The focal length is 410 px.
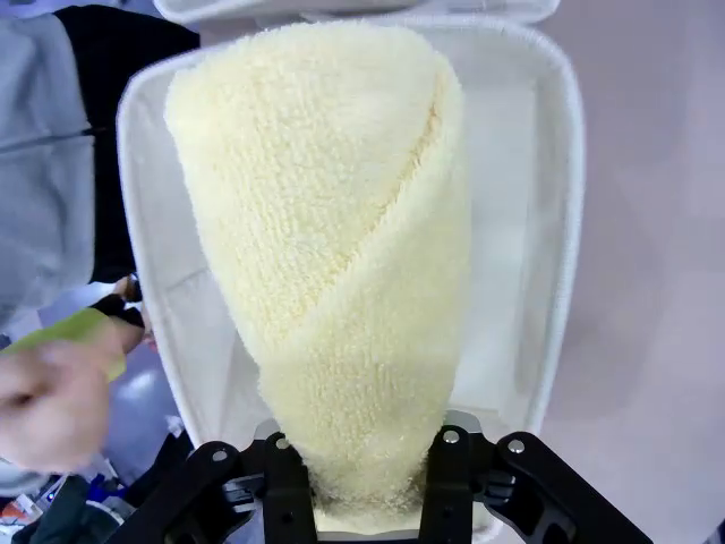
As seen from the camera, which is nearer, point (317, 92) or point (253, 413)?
point (317, 92)

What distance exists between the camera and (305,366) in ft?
0.267

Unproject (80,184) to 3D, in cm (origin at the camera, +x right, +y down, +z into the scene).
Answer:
(-27.4, -9.2, 32.8)

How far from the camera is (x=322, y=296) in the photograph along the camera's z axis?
7.6 centimetres

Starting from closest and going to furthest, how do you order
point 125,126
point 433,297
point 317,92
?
point 317,92
point 433,297
point 125,126

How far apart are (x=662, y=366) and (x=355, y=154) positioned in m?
0.325

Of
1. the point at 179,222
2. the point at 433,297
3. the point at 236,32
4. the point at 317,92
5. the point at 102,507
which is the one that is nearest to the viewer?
the point at 317,92

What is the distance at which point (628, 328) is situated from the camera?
26.4 cm

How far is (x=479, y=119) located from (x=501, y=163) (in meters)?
0.033

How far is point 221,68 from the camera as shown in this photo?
6.2 centimetres

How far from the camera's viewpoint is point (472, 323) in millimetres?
305

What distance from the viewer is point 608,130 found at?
0.222 m

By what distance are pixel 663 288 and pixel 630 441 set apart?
0.497 ft

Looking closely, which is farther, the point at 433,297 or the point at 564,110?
the point at 564,110

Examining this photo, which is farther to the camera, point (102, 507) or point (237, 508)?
point (102, 507)

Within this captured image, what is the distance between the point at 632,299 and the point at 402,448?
0.818ft

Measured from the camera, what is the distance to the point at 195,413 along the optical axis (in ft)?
0.887

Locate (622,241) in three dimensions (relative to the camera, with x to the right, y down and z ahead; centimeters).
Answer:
(18.0, -2.5, 24.5)

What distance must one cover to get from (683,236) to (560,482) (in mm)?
241

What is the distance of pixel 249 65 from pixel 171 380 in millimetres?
239

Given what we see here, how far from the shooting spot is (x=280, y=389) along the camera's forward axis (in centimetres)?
8.5

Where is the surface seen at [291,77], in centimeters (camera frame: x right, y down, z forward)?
(-1.1, -3.2, 6.0)

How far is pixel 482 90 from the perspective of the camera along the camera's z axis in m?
0.240
